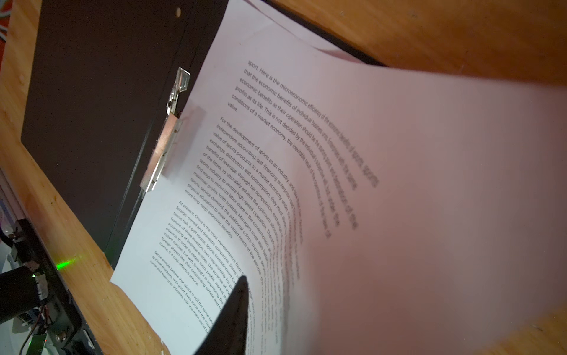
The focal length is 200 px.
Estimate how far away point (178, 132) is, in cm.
18.2
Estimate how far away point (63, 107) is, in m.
0.252
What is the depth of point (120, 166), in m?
0.220
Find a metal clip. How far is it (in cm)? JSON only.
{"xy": [172, 123], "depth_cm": 16.0}
